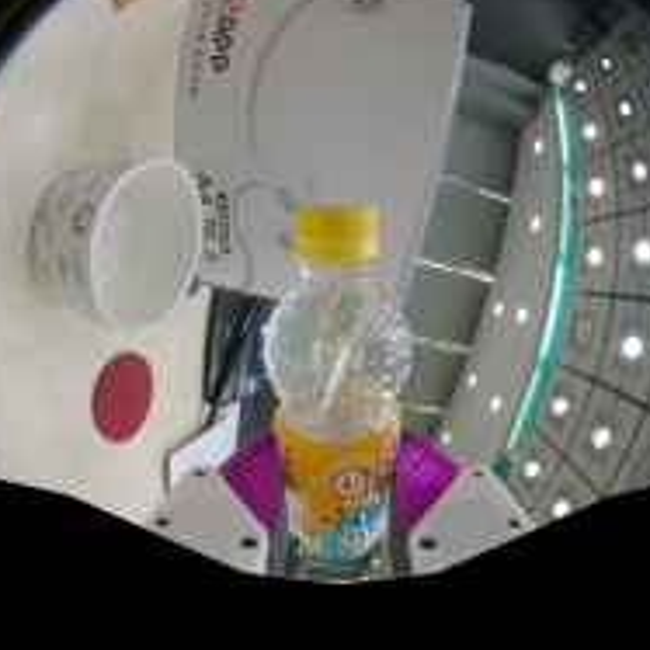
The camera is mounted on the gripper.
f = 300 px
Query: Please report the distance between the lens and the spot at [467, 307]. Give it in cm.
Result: ~491.4cm
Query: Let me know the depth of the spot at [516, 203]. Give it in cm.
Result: ~389.6cm
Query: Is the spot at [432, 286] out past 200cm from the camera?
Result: Yes
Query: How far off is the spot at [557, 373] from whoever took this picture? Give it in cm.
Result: ~239.3cm
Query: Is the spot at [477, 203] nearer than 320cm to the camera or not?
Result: No
